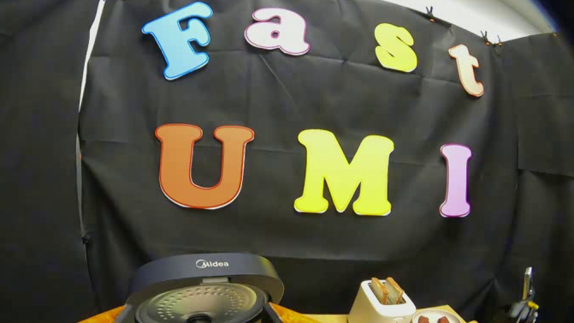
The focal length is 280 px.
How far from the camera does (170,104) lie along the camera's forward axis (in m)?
0.806

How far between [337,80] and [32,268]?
1165mm

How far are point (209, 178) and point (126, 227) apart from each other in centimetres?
33.0

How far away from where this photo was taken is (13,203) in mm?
428

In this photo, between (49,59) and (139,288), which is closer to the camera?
(139,288)

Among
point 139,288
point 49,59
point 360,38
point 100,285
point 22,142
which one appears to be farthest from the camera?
point 360,38

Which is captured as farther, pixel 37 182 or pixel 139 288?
pixel 37 182

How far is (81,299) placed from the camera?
61.7 cm

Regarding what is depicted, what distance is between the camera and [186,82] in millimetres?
821

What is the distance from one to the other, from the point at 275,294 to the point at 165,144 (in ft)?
2.140

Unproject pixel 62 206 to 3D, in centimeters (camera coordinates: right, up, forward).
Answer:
(-66.9, -14.2, 60.5)

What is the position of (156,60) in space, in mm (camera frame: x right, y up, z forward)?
(-416, 410, 801)

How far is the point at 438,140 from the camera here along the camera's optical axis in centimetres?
90.5

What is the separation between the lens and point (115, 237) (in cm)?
72.7

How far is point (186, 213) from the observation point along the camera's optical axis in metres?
0.784

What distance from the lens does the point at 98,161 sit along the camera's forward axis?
726 millimetres

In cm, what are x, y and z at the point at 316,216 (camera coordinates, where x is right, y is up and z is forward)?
(9.6, -18.9, 83.8)

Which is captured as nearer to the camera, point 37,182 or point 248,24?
point 37,182

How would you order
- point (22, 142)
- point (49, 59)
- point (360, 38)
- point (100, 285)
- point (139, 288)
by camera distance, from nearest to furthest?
1. point (139, 288)
2. point (22, 142)
3. point (49, 59)
4. point (100, 285)
5. point (360, 38)

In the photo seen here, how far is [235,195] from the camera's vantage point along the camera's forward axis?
81.7 centimetres

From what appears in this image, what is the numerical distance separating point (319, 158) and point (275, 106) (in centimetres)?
23.0

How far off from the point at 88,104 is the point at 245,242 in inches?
29.23

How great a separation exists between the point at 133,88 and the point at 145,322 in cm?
81.0
